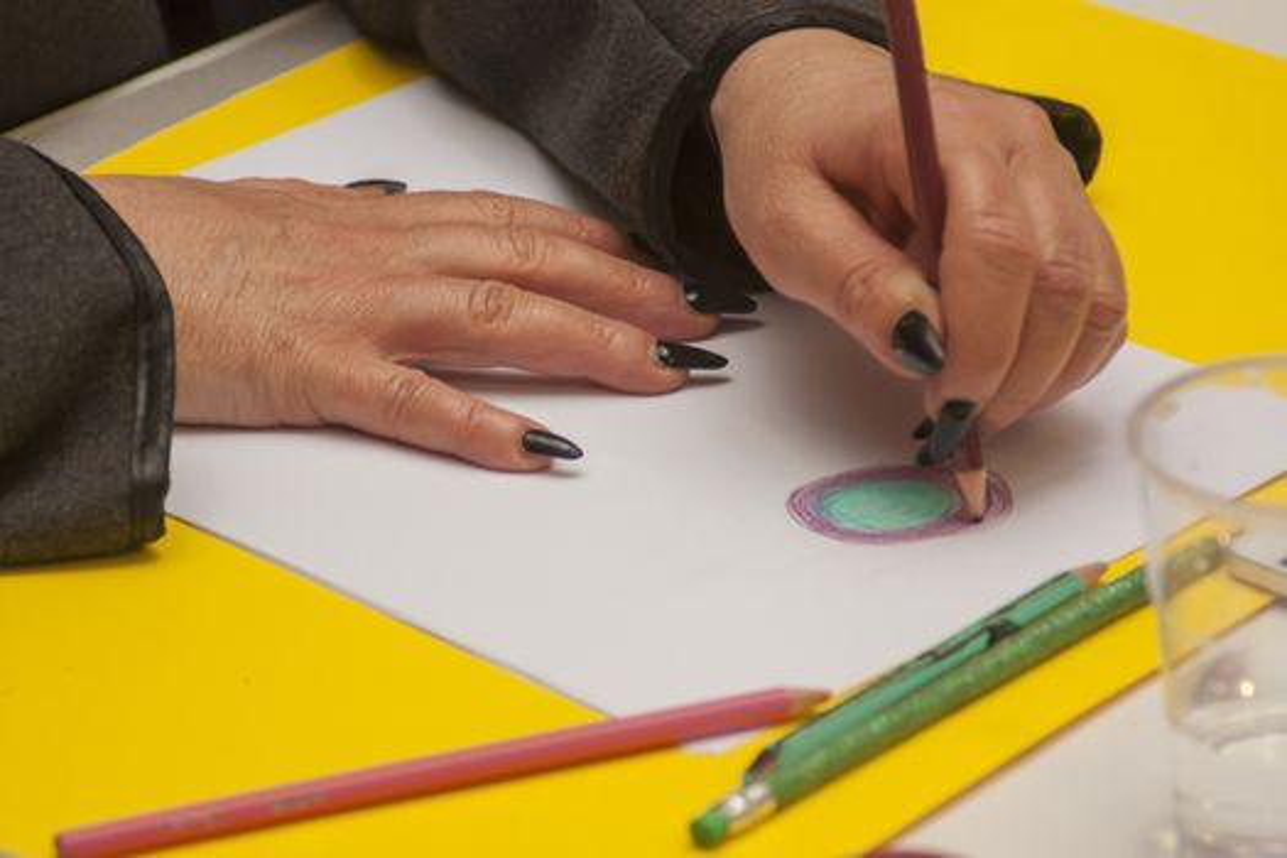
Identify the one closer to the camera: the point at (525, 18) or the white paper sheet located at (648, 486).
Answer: the white paper sheet located at (648, 486)
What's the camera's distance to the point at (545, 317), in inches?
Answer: 43.2 inches
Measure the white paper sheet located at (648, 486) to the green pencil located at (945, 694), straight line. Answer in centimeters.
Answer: 13.7 centimeters
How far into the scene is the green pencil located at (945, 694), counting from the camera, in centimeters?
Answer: 94.0 centimeters
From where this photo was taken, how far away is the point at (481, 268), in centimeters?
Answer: 111.9 centimeters
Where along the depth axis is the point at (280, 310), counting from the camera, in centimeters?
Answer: 109.7 centimeters
